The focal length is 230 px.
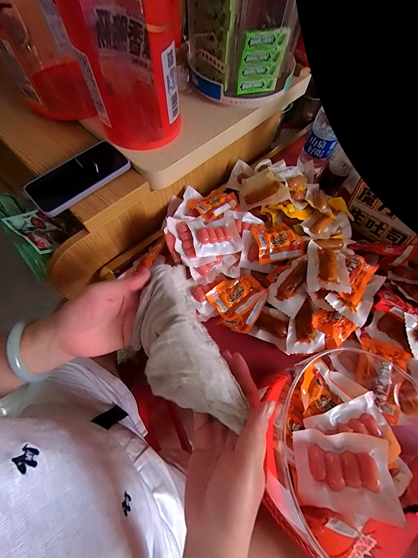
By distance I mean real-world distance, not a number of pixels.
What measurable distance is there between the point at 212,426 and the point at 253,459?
65mm

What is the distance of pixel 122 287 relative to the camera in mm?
258

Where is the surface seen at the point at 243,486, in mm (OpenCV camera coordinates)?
(27, 165, 187)

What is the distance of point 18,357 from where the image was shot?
262mm

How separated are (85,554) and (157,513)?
0.541ft

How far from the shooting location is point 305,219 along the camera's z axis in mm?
449

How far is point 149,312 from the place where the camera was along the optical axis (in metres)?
0.269

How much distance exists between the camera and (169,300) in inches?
10.14

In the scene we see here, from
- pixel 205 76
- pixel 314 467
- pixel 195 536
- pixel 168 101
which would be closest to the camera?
pixel 195 536

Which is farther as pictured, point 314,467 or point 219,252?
point 219,252

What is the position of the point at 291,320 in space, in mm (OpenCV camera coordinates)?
(131, 66, 373)

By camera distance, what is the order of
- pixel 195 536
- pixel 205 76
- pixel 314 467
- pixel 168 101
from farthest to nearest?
pixel 205 76, pixel 168 101, pixel 314 467, pixel 195 536

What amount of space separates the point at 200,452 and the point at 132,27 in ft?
1.938

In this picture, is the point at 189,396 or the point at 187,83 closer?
the point at 189,396

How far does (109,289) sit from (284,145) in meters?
0.588

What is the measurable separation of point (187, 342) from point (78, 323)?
0.122 m

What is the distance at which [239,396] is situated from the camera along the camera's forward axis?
237 mm

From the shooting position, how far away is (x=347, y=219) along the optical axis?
1.525 ft

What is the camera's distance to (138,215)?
41.6cm

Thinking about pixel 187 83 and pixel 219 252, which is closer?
pixel 219 252

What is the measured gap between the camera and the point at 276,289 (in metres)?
0.395

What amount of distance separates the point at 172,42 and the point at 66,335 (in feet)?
1.293

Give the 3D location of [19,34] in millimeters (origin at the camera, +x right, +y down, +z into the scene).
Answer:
(-331, -427, 410)
